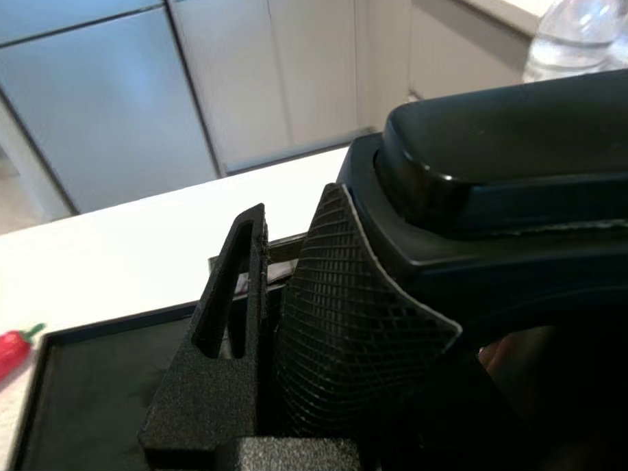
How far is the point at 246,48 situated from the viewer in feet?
5.36

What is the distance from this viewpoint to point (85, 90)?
148.5 centimetres

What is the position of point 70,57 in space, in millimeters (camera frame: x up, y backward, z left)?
(586, -1389, 802)

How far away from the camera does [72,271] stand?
1.572 feet

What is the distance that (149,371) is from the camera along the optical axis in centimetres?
37.3

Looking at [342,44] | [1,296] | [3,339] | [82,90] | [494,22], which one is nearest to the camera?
[3,339]

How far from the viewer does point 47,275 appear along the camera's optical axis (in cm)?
47.7

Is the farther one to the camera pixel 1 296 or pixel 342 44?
pixel 342 44

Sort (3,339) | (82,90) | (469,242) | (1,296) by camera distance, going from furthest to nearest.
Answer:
(82,90), (1,296), (3,339), (469,242)

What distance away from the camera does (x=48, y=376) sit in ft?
1.23

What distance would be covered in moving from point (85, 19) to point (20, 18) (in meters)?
0.18

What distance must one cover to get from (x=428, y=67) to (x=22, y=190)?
6.919 feet

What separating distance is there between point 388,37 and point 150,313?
137.1 centimetres

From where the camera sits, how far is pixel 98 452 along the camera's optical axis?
0.33m

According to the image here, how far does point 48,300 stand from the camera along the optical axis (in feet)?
1.47

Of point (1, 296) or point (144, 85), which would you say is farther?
point (144, 85)

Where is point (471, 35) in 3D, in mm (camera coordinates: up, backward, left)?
(478, -1106, -372)

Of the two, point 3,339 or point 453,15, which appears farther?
point 453,15

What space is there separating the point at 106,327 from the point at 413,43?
1.27 metres

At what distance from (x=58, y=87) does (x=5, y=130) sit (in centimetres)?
27.8

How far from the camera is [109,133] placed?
1.62m

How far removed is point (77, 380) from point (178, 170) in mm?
1561

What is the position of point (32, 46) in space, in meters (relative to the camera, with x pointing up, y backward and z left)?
(0.603, -1.330, 0.895)
